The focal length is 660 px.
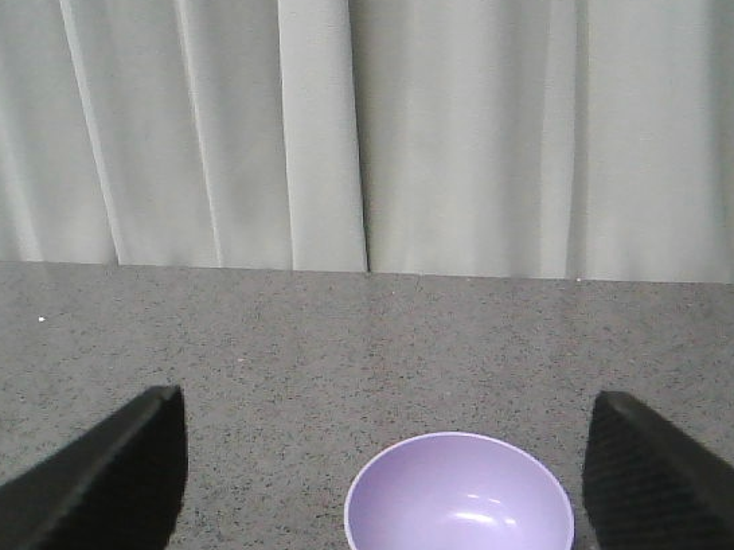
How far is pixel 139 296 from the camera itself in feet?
2.624

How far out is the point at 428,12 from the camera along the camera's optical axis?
0.706 meters

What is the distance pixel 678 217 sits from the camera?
733 millimetres

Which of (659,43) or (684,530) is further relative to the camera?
(659,43)

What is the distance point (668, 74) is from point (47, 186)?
73.3cm

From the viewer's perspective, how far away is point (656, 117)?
2.274 feet

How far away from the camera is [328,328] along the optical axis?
2.320 ft

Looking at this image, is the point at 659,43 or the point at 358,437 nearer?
the point at 358,437

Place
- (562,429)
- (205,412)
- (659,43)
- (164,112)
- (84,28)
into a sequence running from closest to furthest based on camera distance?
(562,429) → (205,412) → (659,43) → (84,28) → (164,112)

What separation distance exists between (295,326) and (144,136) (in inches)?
11.86

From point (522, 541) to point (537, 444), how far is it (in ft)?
0.410

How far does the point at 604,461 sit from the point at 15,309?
2.645 feet

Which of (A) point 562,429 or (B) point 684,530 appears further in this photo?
(A) point 562,429

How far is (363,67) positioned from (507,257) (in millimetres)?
275

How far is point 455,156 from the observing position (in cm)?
75.7

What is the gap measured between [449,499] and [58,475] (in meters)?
0.391

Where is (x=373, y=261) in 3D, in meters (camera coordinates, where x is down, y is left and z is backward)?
(-0.017, -0.008, -0.824)

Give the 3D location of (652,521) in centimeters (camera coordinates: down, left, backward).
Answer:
(3.5, -4.0, -9.3)

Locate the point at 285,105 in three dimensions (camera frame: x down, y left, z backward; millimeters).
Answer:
(-189, 90, -748)

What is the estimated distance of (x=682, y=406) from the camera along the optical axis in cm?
56.0

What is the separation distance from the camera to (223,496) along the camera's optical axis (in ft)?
1.638

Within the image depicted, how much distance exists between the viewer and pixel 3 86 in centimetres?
79.0

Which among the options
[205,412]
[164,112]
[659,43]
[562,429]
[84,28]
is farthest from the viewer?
[164,112]
